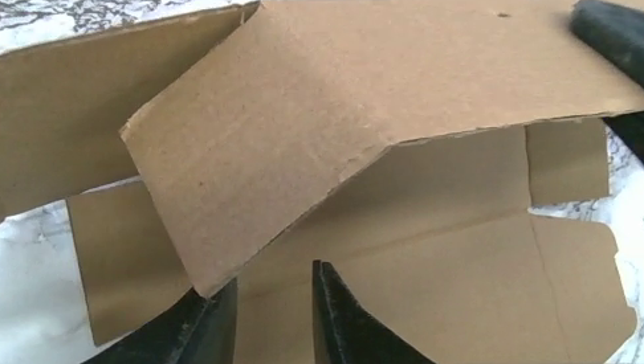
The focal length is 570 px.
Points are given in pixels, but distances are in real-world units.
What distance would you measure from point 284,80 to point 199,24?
0.069ft

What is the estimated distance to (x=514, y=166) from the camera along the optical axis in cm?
28.1

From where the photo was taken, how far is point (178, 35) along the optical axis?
0.357 feet

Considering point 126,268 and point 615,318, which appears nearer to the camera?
point 126,268

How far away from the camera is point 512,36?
0.134 metres

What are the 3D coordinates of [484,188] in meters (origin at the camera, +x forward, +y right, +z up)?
(0.271, 0.075, -0.003)

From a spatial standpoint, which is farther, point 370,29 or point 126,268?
point 126,268

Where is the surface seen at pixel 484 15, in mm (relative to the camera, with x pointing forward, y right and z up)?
(140, 39, 40)

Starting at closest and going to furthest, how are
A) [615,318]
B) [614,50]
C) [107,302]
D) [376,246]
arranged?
[614,50] → [107,302] → [376,246] → [615,318]

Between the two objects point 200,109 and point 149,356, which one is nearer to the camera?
point 149,356

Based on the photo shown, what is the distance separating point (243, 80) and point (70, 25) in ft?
0.395

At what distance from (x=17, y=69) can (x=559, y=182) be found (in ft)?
0.865

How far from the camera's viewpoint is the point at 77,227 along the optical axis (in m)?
0.182

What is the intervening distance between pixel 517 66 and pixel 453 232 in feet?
0.477

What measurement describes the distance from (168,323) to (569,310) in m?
0.242

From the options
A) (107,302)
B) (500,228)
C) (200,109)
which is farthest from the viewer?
(500,228)

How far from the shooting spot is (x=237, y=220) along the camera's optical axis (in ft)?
0.313

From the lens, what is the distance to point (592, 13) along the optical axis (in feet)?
0.463

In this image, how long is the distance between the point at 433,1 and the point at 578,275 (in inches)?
8.11

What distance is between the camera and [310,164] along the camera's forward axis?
93 mm

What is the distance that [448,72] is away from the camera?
0.367ft

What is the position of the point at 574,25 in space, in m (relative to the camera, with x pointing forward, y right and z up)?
(0.145, 0.062, 0.039)

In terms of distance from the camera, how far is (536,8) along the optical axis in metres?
0.153
